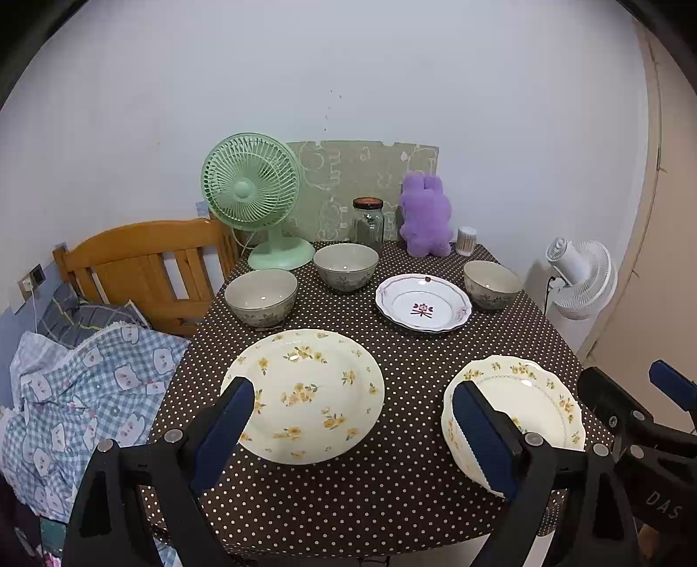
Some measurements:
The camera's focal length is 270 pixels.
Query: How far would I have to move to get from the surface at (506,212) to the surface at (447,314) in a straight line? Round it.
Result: 19 inches
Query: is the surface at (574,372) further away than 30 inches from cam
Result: nope
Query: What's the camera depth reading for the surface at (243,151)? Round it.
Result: 17 inches
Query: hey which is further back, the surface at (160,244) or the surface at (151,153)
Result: the surface at (160,244)
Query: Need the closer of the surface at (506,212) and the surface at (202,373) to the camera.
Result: the surface at (202,373)
